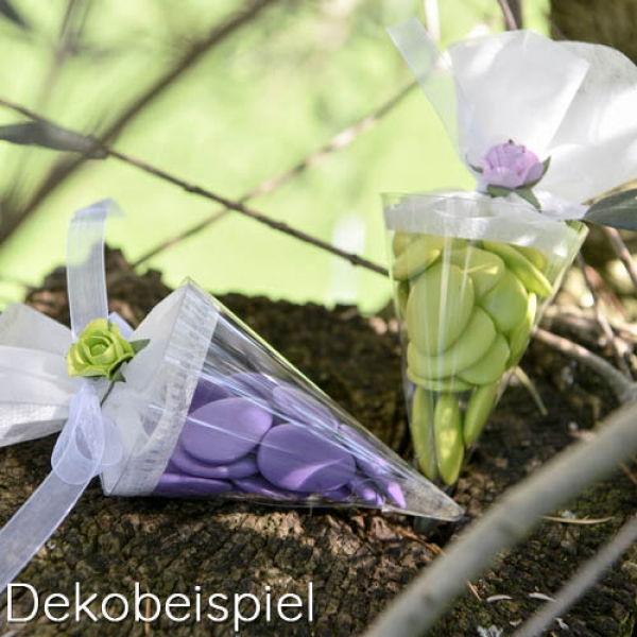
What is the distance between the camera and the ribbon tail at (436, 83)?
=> around 359mm
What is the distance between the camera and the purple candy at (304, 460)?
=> around 323mm
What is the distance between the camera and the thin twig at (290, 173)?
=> around 474mm
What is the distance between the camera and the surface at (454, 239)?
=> around 335mm
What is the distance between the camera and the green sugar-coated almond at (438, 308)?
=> around 338mm
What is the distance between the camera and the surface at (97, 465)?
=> around 308mm
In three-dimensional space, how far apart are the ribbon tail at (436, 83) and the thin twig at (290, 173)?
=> around 125mm
